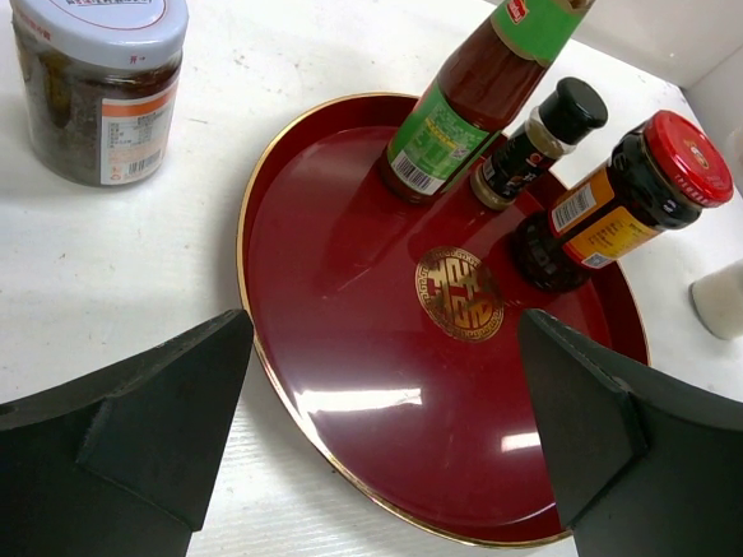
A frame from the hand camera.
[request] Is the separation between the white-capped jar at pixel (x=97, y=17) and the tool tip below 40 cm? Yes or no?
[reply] yes
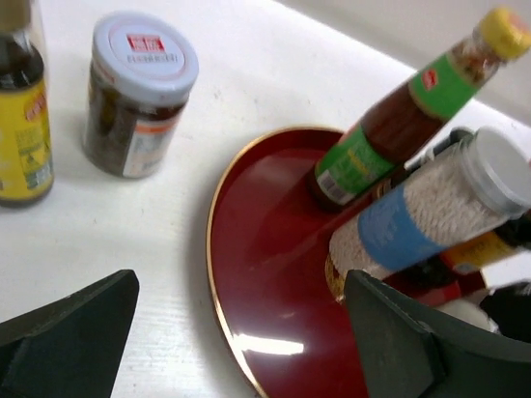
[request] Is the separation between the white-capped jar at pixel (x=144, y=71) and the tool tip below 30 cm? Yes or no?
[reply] yes
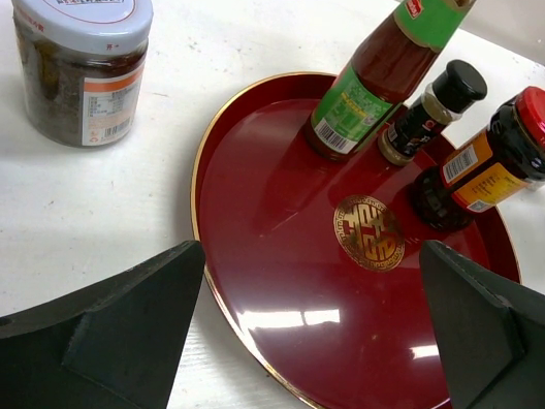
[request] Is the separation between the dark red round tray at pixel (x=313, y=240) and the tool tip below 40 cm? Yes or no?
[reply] yes
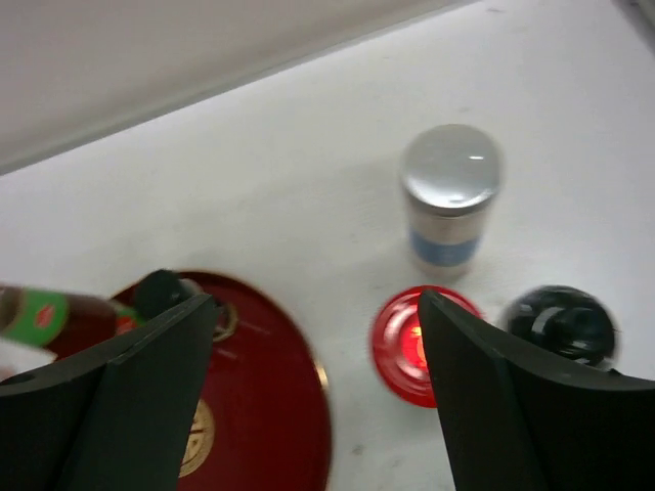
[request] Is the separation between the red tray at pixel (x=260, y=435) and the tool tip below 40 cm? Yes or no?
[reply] yes
